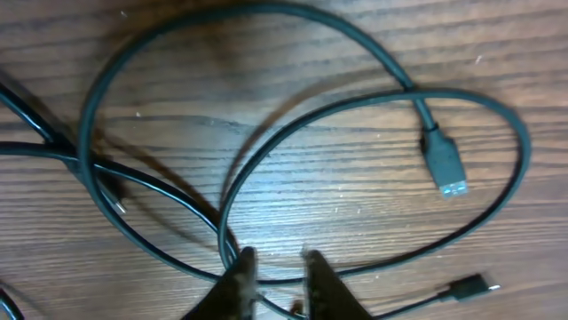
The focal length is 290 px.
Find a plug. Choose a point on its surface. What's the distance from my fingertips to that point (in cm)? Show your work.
Where the fingertips would meet: at (281, 263), depth ≈ 9.5 cm
Plug: at (440, 154), depth ≈ 12.9 cm
Ahead = object depth - fingertip depth = 12.9 - 9.5 = 3.4 cm
Right of the fingertips ≈ 7.1 cm
Down from the fingertips ≈ -3.7 cm
Distance = √(ahead² + right² + down²) = √(3.4² + 7.1² + (-3.7)²) = 8.7 cm
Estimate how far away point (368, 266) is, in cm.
18.8
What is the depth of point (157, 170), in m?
0.13
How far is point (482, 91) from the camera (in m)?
0.12
